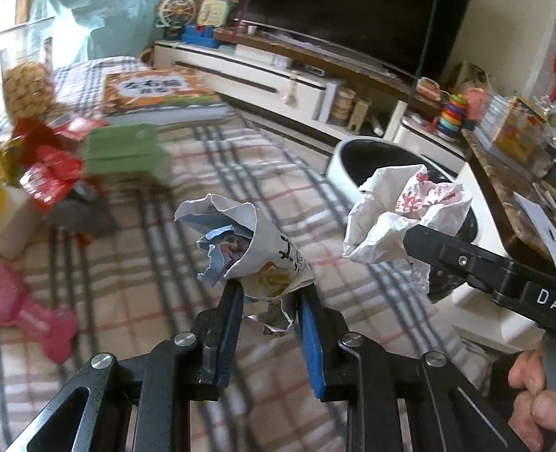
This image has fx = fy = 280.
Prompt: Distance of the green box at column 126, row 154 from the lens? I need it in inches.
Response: 6

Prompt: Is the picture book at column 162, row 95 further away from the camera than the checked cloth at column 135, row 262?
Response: Yep.

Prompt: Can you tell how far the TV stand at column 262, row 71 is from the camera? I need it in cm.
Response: 133

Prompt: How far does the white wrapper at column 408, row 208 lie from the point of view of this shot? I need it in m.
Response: 0.15

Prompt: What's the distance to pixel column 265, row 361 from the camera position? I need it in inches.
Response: 6

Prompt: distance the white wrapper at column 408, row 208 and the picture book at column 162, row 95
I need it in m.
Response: 0.33

